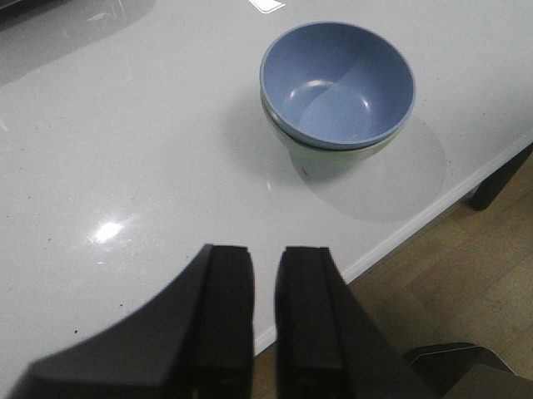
With the gripper opened to 0.06m, will the blue bowl fit between the fingers? Answer: No.
What's the distance from my viewpoint to the blue bowl, in meters? Answer: Somewhere near 0.412m.
